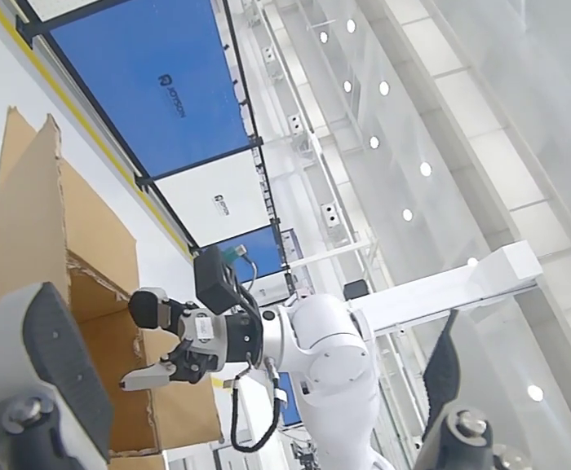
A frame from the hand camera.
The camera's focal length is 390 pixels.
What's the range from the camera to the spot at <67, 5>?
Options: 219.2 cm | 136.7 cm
219.2 cm
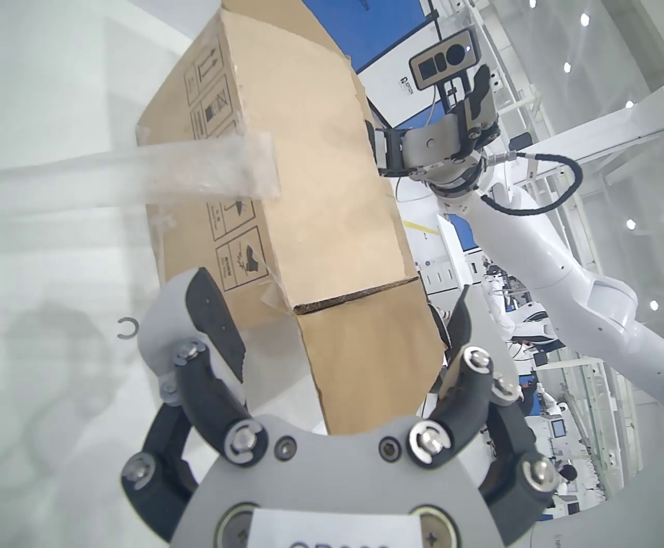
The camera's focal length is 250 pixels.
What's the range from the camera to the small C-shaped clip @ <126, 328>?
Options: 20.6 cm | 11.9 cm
20.6 cm
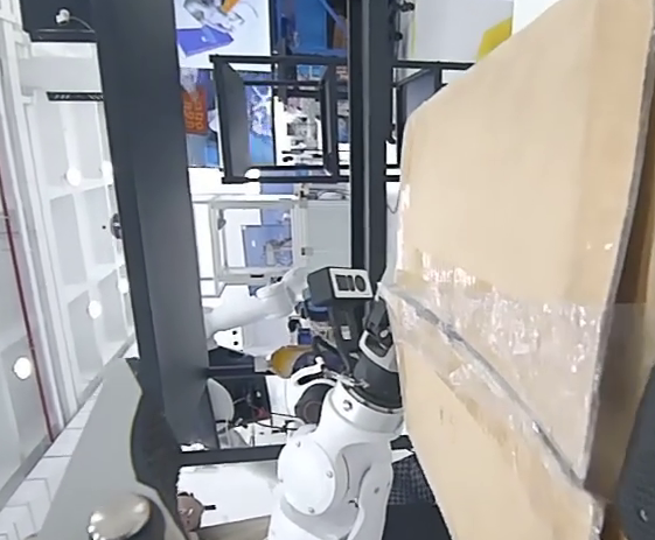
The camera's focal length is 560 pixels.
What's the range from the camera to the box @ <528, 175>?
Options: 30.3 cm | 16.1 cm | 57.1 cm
16.1 cm
